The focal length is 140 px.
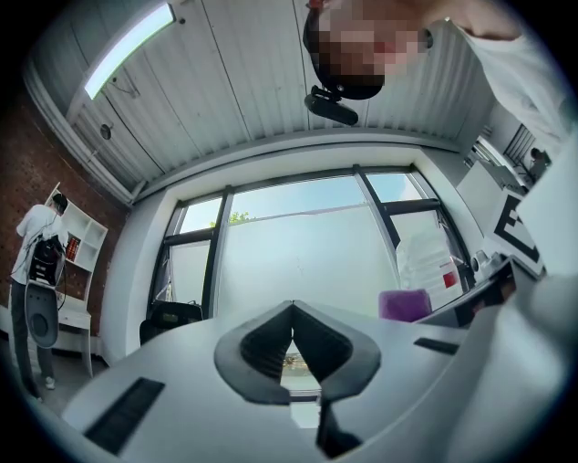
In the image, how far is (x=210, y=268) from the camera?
1.174m

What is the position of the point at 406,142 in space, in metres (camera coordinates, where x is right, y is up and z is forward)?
(1.516, 1.168, 1.274)

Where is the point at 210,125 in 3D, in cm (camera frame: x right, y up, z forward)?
(-89.7, 120.6, 121.7)

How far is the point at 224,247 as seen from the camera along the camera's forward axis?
1.363m

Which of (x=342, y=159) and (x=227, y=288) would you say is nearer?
(x=227, y=288)

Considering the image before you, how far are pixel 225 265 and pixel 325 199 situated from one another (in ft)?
4.084

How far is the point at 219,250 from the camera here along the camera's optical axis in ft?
4.286

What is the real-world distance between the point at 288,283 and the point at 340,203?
964mm

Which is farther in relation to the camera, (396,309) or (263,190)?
(263,190)

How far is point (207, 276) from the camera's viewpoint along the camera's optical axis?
1.142 m

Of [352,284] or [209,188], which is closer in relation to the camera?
[352,284]

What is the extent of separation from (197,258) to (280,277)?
3.328ft

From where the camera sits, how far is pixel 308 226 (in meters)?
1.318

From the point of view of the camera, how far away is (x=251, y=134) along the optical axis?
55.49 inches

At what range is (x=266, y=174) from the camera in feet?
5.308

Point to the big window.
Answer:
(298, 245)

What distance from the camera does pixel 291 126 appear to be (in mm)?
1368

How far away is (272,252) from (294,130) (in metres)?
1.409
